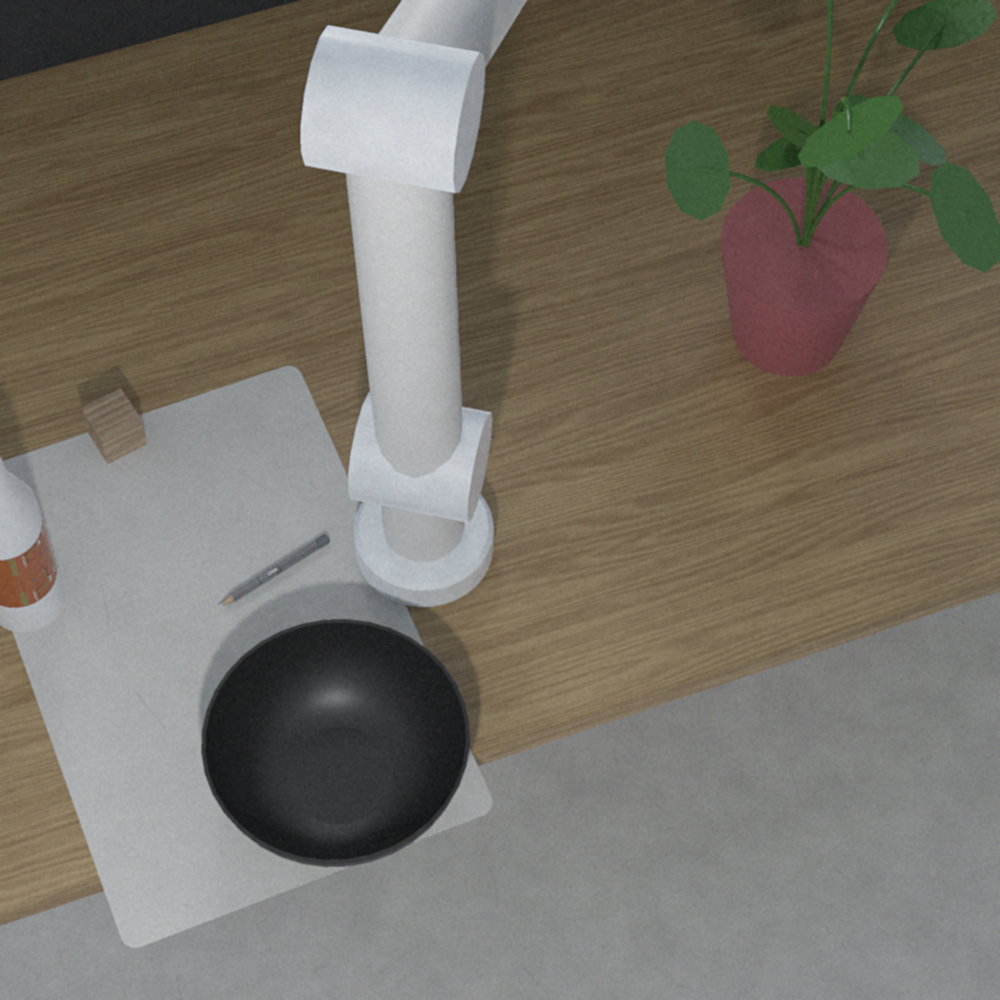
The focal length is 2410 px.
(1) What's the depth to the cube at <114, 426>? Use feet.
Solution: 6.4
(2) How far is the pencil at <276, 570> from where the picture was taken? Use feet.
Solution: 6.2
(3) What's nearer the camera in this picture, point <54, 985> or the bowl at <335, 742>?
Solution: bowl at <335, 742>
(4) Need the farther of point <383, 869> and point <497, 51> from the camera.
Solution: point <383, 869>
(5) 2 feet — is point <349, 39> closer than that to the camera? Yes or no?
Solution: no
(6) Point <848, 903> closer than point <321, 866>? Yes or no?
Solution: no
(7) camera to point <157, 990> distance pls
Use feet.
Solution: 8.4
